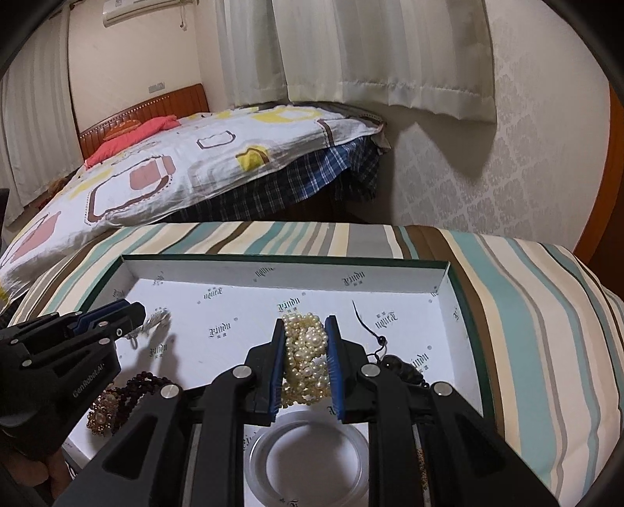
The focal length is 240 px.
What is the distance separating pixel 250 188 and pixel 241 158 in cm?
8.6

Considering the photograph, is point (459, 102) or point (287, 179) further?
point (287, 179)

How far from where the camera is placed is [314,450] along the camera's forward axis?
0.357 ft

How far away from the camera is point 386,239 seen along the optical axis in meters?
0.270

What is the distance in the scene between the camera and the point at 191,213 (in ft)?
1.690

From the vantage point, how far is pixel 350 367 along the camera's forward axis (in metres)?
0.079

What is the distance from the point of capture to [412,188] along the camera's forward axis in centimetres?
74.5

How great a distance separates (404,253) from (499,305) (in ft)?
0.382

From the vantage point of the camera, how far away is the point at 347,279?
18.9 centimetres

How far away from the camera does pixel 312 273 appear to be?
0.627 feet

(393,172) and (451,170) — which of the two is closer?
(451,170)

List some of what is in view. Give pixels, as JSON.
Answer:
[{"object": "cream pearl bracelet", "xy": [306, 359]}]

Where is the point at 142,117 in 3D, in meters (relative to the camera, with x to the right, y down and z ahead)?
(-1.589, -1.484, 1.596)

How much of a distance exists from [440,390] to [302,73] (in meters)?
1.071

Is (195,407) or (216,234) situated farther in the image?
(216,234)

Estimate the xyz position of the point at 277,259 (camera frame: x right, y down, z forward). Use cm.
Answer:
(-2.2, -0.7, 19.1)

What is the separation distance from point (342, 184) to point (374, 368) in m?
0.897

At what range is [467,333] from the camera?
0.126m
